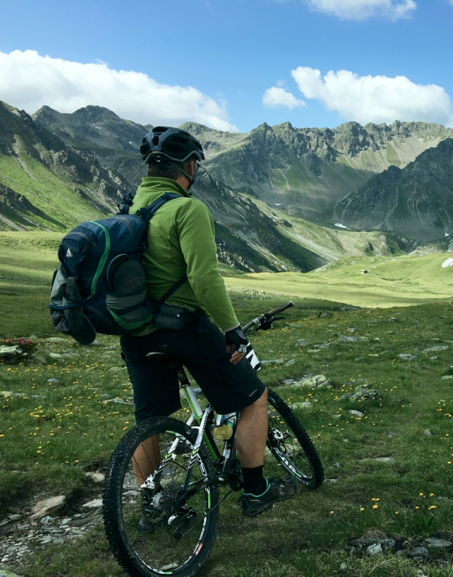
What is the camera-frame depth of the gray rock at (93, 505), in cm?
730.1
